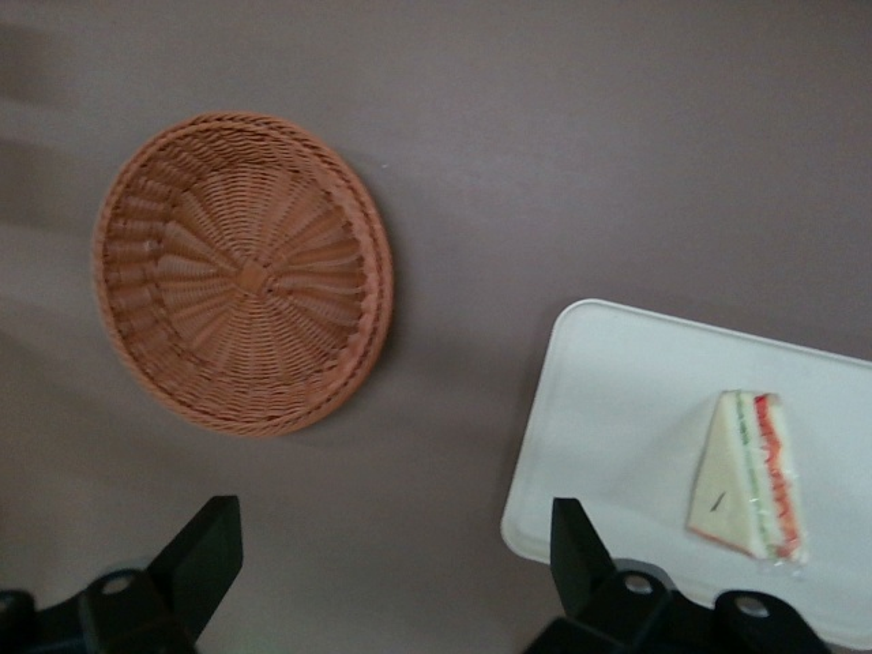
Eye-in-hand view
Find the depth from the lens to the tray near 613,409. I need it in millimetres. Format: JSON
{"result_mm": 498}
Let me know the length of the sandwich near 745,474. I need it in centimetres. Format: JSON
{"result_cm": 13.9}
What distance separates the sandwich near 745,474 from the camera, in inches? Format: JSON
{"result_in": 18.0}
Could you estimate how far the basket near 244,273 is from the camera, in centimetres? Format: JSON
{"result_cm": 51.7}
